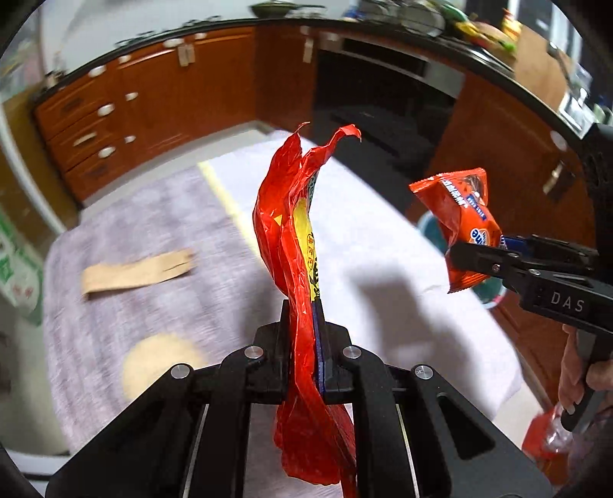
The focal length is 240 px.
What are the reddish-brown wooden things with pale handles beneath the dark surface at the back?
Kitchen cabinets and drawers

closer to camera: point (207,297) or point (211,147)?
Point (207,297)

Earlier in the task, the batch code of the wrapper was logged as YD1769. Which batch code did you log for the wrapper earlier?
YD1769

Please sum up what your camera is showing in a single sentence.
Two black grippers hold shiny red packaging over a light-covered table in a kitchen with wooden cabinets.

Distance of point (227,143) from the lens? Round it.
129 centimeters

What's the depth to point (163,276)? Round it.
24 centimeters

If I'm looking through this camera, how far away is the counter @ (368,215)? Round it.
33 centimeters

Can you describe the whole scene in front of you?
I'm looking down at a table with a light covering in a kitchen, with a crumpled red wrapper between my black gripper fingers. Another black gripper on the right, with a hand by it, holds a small red packet. Behind the table are reddish-brown wooden cabinets under a dark, curved countertop.

